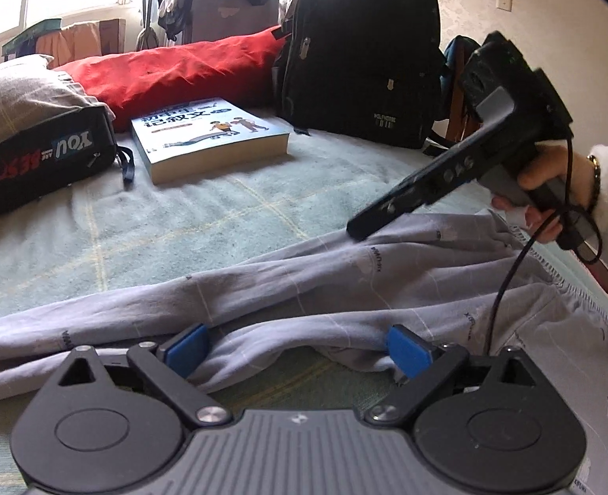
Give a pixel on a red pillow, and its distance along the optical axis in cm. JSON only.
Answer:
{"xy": [164, 74], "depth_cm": 47.8}

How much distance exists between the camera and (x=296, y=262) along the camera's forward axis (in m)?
0.178

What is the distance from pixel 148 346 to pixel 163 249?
0.131 meters

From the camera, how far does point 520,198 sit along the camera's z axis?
0.551 ft

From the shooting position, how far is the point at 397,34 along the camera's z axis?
430 mm

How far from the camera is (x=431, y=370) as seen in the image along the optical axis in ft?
0.254

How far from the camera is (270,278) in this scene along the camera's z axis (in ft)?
0.552

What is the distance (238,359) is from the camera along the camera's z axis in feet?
0.420

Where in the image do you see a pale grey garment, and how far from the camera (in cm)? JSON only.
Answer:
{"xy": [342, 276], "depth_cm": 17.5}

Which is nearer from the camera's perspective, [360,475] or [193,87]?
[360,475]

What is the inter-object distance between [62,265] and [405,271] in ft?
0.859

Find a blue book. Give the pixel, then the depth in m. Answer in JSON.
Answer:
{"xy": [207, 134], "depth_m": 0.359}

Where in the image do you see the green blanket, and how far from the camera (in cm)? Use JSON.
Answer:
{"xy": [184, 229], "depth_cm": 23.0}

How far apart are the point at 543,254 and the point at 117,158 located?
1.917 feet

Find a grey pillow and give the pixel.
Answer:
[21, 94]

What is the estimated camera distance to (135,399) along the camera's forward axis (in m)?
0.058

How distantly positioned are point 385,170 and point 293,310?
11.64 inches

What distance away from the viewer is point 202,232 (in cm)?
22.8

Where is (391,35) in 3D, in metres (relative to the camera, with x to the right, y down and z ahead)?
(0.166, -0.399, 0.432)

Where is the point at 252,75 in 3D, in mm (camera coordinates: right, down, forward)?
(-111, -374, 557)

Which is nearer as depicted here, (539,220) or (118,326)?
(118,326)

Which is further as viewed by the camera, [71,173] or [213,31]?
[213,31]

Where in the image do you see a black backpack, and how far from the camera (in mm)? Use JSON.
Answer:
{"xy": [361, 62], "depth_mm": 461}
